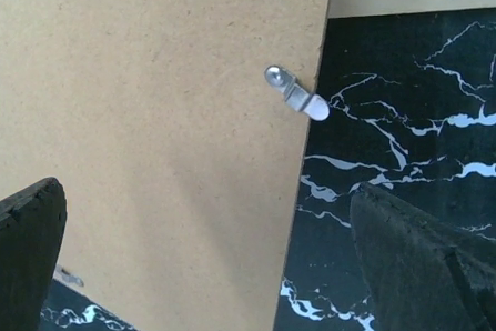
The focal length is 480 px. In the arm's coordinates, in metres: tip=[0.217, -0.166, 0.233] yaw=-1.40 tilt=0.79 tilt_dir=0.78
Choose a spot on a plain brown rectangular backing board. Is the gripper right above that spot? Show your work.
Plain brown rectangular backing board: at (44, 9)
Spot straight below the gripper: (230, 172)
Error right in the picture: about -0.076 m
Error up in the picture: about 0.054 m
Picture right, in the arm's axes = (cos(yaw), sin(yaw)) = (cos(-1.40), sin(-1.40)) = (0.170, -0.985)
Picture up, in the arm's axes = (-sin(yaw), cos(yaw)) = (0.985, 0.170)
Move = error right * picture right + error up * picture up = -0.076 * (0.170, -0.985) + 0.054 * (0.985, 0.170) = (0.040, 0.084) m
Target = tip + move = (0.217, -0.166) + (0.040, 0.084) = (0.257, -0.082) m
Length of the move = sqrt(0.040^2 + 0.084^2) = 0.093 m
Lined up (within 0.02 m)? 0.093 >= 0.02, so no
